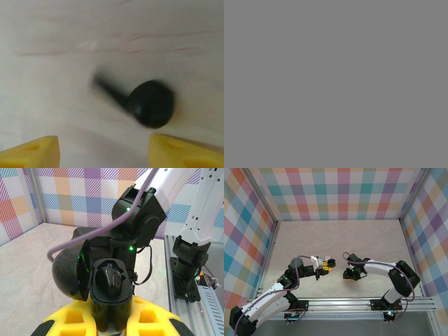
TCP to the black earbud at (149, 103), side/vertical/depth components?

right by 1.7 cm, up by 2.5 cm, back by 0.4 cm

